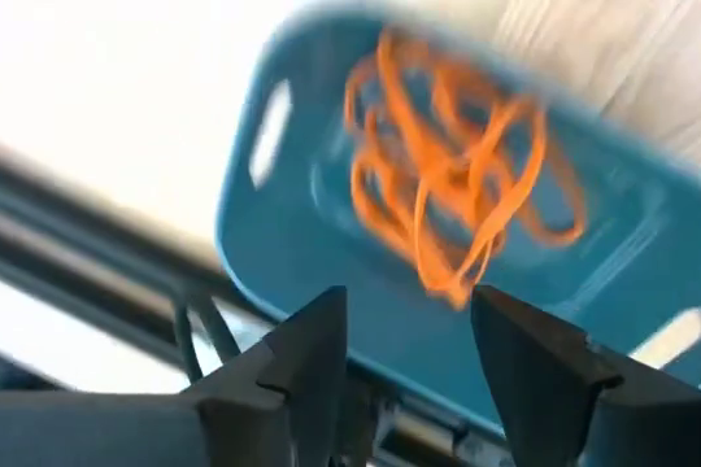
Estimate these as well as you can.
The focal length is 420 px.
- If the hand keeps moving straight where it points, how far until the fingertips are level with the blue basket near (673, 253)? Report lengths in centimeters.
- 4.8 cm or so.
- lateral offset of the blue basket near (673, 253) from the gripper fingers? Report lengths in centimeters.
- 10.3 cm to the right, roughly.
